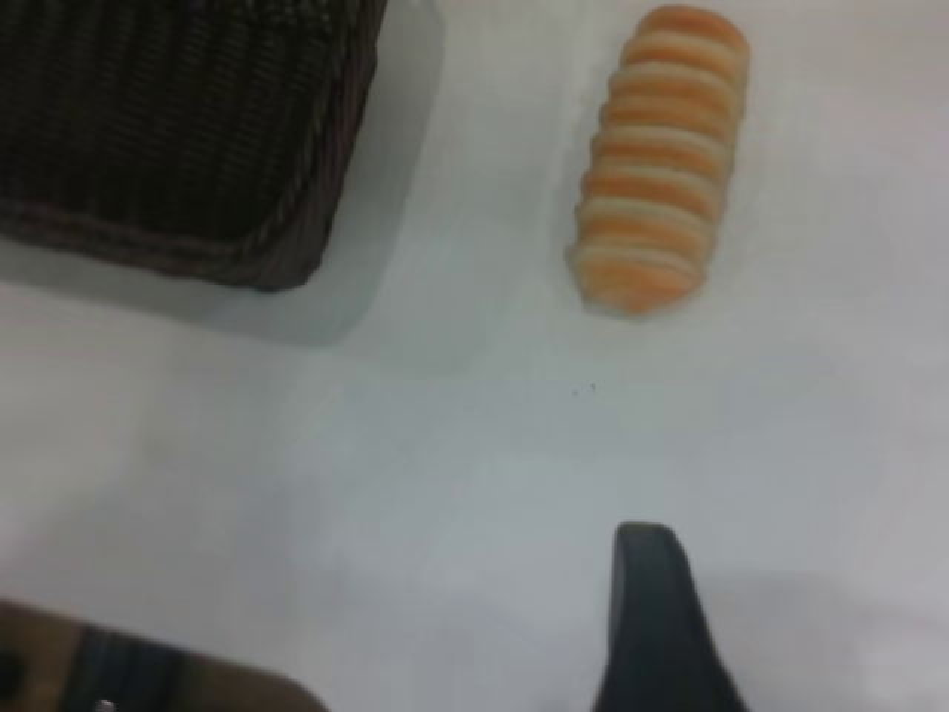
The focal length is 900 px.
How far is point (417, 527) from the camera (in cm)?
41.2
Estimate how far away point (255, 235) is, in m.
0.346
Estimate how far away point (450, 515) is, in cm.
41.1
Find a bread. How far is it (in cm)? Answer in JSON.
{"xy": [650, 208], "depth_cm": 39.2}
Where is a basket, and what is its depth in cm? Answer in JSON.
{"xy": [180, 132], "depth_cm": 45.4}
